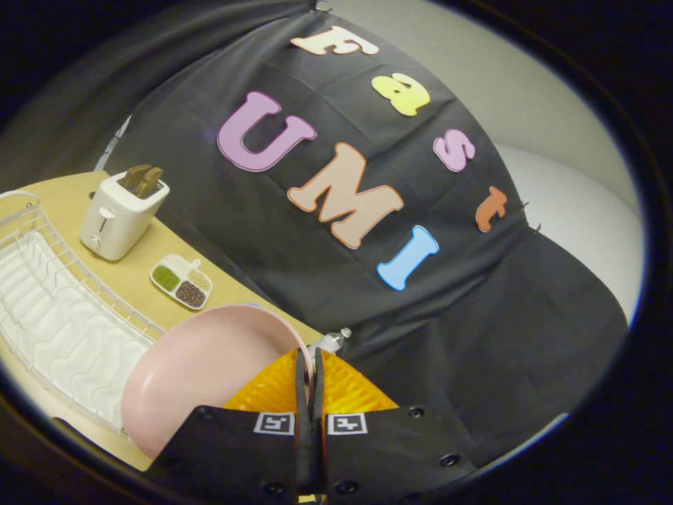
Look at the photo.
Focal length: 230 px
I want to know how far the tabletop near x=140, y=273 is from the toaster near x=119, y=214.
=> Roughly 197mm in a straight line.
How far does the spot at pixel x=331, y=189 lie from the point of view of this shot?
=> I'd say 761mm.
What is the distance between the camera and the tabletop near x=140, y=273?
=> About 403mm from the camera.
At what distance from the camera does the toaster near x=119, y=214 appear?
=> Roughly 287mm.
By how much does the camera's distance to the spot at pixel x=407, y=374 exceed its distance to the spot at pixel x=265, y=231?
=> 147mm, approximately.
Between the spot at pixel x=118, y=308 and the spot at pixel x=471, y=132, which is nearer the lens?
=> Pretty sure it's the spot at pixel x=118, y=308.
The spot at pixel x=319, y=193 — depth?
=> The spot at pixel x=319, y=193 sits about 759mm away.
